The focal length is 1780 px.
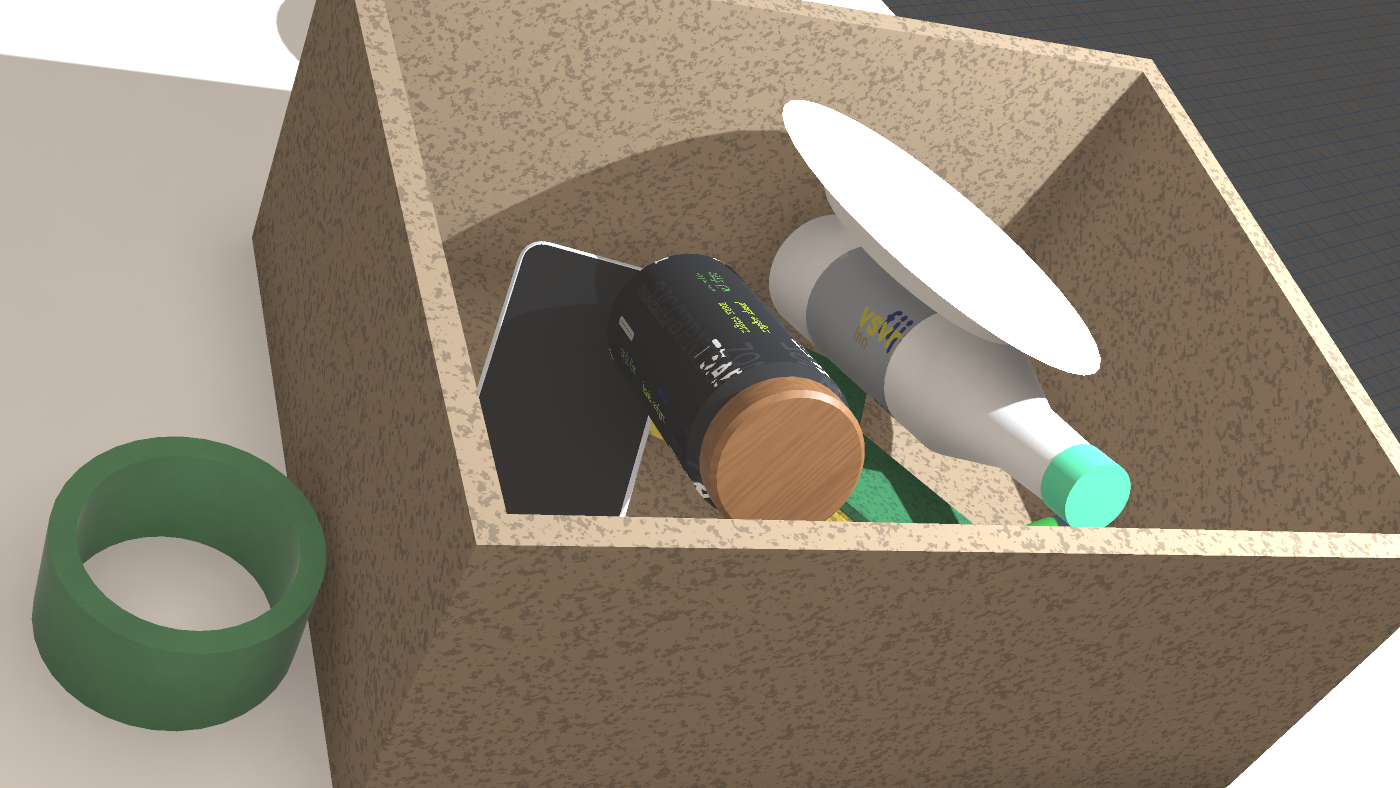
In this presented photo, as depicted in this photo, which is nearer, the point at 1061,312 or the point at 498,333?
the point at 498,333

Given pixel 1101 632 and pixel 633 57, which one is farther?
pixel 633 57

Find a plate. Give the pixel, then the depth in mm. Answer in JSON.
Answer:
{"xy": [938, 241], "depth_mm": 786}

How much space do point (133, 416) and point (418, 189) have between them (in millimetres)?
187

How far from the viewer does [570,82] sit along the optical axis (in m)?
0.77

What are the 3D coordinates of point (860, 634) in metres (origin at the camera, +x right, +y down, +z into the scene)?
(0.054, 0.081, 0.602)

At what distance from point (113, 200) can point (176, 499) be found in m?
0.19

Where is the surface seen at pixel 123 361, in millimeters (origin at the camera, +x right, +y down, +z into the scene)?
(-235, -13, 725)

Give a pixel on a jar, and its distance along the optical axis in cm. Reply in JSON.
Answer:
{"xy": [734, 393], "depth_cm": 60.6}

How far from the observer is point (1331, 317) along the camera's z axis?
2.79 m

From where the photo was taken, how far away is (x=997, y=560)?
23.15 inches

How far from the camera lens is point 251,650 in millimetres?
603

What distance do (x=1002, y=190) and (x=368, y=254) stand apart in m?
0.38

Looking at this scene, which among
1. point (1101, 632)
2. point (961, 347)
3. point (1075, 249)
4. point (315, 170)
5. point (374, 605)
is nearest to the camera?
point (374, 605)

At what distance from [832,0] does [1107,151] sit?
317mm

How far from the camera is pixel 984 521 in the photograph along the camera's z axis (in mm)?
849

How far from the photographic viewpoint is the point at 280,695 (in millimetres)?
648

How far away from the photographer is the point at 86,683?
0.61 m

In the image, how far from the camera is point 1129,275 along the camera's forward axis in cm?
85.3
